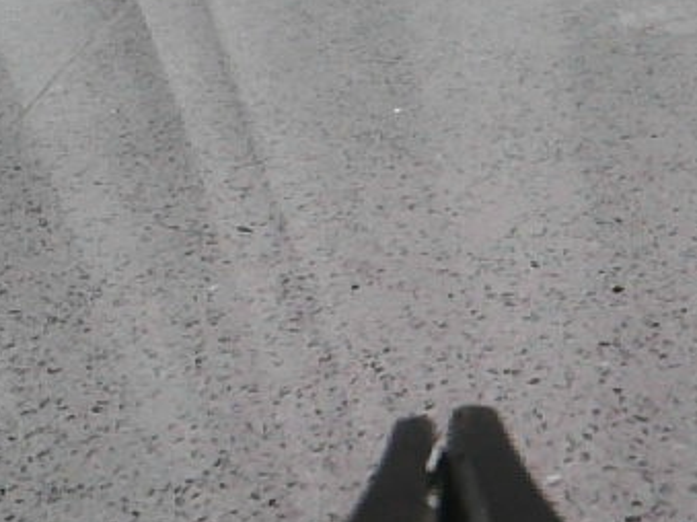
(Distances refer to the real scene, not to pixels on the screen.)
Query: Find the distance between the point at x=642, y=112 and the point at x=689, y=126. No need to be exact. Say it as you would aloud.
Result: Two centimetres.
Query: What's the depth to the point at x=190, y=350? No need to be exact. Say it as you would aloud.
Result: Twenty-eight centimetres.
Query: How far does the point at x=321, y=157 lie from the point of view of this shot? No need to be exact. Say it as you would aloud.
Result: Thirty-eight centimetres.
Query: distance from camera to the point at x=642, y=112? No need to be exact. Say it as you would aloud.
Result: Thirty-six centimetres.
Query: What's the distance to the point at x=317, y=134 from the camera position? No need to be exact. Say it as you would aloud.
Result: Thirty-nine centimetres.
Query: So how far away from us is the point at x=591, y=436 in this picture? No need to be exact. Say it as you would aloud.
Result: Twenty-two centimetres.
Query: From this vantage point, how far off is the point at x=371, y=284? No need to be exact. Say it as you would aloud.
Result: Twenty-nine centimetres.
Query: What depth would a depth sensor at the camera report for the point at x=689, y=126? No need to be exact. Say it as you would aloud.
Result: Thirty-five centimetres.
